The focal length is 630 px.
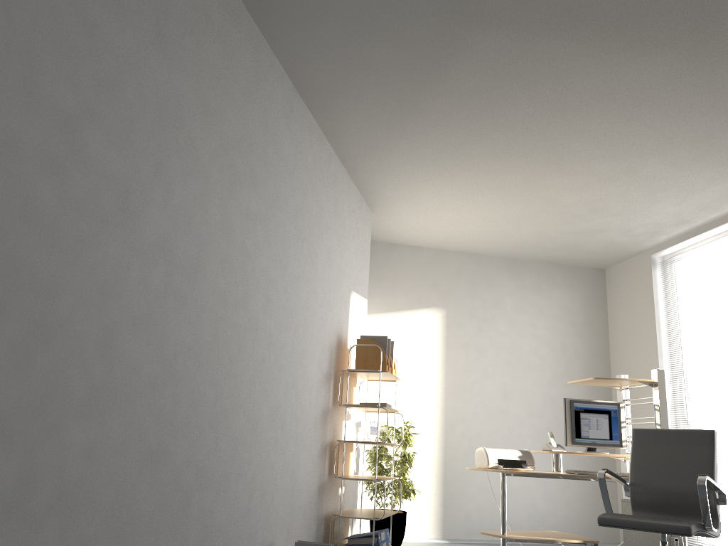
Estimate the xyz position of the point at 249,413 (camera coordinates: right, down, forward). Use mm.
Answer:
(-587, 718, 3223)

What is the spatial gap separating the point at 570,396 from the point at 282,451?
4187 mm

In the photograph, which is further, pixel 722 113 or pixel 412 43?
pixel 722 113

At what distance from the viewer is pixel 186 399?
8.61ft

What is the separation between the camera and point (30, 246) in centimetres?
180

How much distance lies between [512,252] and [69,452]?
18.5 feet

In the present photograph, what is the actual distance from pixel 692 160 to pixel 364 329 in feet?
9.57

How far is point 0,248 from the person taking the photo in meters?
1.70

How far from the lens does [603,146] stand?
4.50 meters

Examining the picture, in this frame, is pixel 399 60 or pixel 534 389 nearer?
pixel 399 60

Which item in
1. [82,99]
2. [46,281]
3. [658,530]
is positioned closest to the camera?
[46,281]

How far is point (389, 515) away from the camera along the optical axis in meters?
4.52

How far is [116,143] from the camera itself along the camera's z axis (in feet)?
7.21

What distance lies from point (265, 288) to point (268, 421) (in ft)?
2.38

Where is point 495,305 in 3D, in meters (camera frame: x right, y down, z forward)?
(1.44, 0.35, 6.91)

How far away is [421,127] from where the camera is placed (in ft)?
14.3

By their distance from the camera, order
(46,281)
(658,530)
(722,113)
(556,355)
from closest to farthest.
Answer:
(46,281) → (658,530) → (722,113) → (556,355)

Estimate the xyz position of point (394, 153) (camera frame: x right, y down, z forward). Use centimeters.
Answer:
(23, -90, 478)

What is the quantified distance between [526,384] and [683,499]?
3.08 m

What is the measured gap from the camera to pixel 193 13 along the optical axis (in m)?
2.73

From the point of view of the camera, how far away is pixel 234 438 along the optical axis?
3058mm

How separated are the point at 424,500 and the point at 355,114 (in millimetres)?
3886

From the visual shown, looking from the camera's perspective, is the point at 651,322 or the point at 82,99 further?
the point at 651,322
